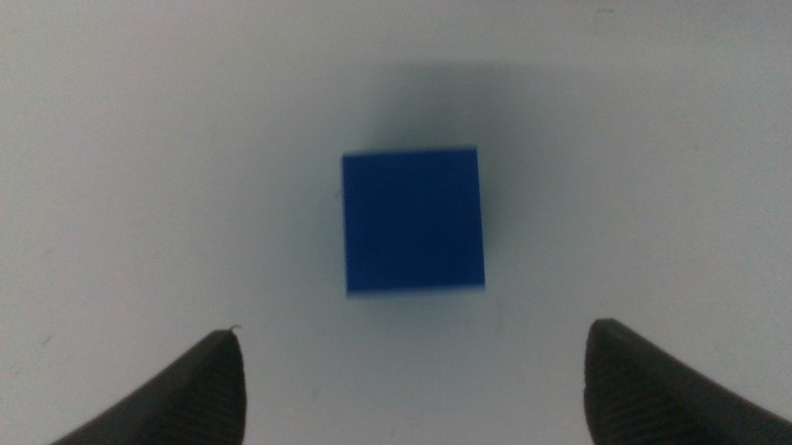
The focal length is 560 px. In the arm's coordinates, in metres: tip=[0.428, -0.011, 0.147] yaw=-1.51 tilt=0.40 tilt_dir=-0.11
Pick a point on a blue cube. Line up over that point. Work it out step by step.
Blue cube: pixel (411, 189)
Spot straight below the gripper: (387, 302)
Offset right in the picture ≈ 0.008 m
Offset up in the picture ≈ 0.046 m
Picture right, in the arm's axes = (cos(yaw), sin(yaw)) = (cos(-1.51), sin(-1.51)) = (0.061, -0.998)
Picture up, in the arm's axes = (-sin(yaw), cos(yaw)) = (0.998, 0.061)
Move = offset right × picture right + offset up × picture up = 0.008 × (0.061, -0.998) + 0.046 × (0.998, 0.061) = (0.046, -0.005) m
New position = tip + move = (0.428, -0.011) + (0.046, -0.005) = (0.474, -0.016) m
Length of the move = √(0.046² + (-0.005)²) = 0.046 m
Already lined up (within 0.02 m)? 0.046 ≥ 0.02, so no
